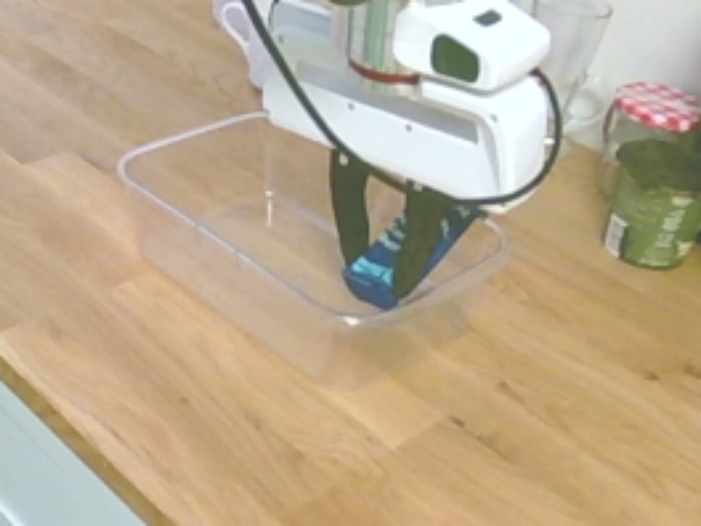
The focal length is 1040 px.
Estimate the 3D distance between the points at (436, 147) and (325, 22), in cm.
11.3
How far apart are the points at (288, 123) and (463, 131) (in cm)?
13.9
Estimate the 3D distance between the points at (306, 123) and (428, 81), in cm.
11.6
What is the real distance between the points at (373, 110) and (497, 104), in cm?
9.5
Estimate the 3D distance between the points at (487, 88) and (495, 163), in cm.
4.9
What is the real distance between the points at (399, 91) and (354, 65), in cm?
3.2
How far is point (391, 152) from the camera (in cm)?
65.5
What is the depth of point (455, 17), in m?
0.58
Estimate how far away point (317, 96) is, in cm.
67.6
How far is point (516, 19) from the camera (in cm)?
59.8
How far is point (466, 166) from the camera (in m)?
0.62
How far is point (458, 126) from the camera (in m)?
0.61
